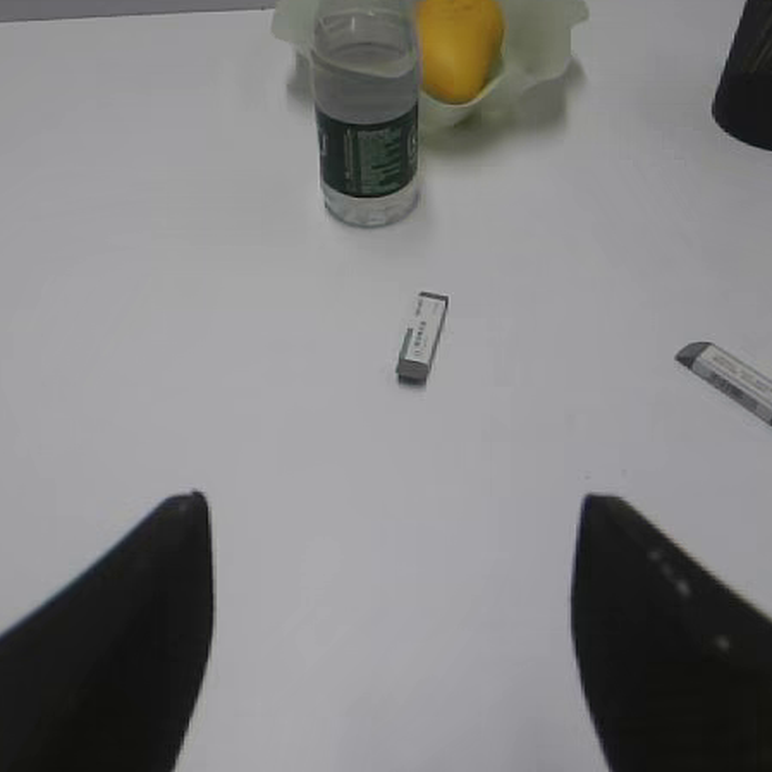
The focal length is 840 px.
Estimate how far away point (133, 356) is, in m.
0.450
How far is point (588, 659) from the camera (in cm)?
11.2
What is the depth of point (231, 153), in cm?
56.8
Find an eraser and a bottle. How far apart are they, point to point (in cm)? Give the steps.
Eraser: pixel (755, 392), depth ~ 41.5 cm
Bottle: pixel (365, 40), depth ~ 43.1 cm
Offset across the image ~ 26.0 cm
Depth offset = 43.1 - 41.5 = 1.6 cm
Total distance = sqrt(offset across the image**2 + depth offset**2) = sqrt(26.0**2 + 1.6**2) = 26.0 cm
